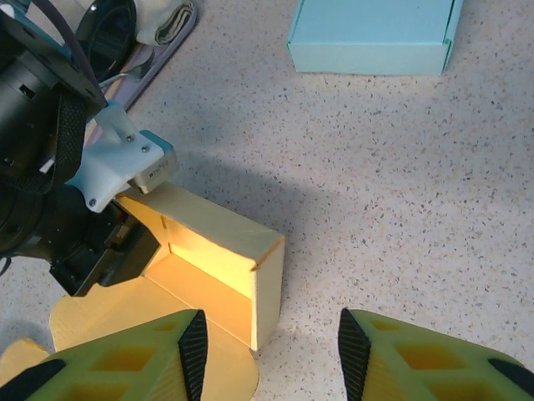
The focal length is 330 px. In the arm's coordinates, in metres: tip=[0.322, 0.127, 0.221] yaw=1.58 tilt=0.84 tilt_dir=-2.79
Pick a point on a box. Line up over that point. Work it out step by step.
Box: pixel (218, 242)
Going straight down, the gripper lands at: (360, 314)
Offset right in the picture ≈ -0.083 m
Offset up in the picture ≈ 0.051 m
Picture right, in the arm's axes = (cos(yaw), sin(yaw)) = (cos(1.58), sin(1.58)) = (-0.009, 1.000)
Picture up, in the arm's axes = (-sin(yaw), cos(yaw)) = (-1.000, -0.009)
Move = offset right × picture right + offset up × picture up = -0.083 × (-0.009, 1.000) + 0.051 × (-1.000, -0.009) = (-0.050, -0.083) m
New position = tip + move = (0.322, 0.127) + (-0.050, -0.083) = (0.272, 0.044) m
Length of the move = √((-0.050)² + (-0.083)²) = 0.097 m
Already lined up (within 0.02 m)? 0.097 ≥ 0.02, so no
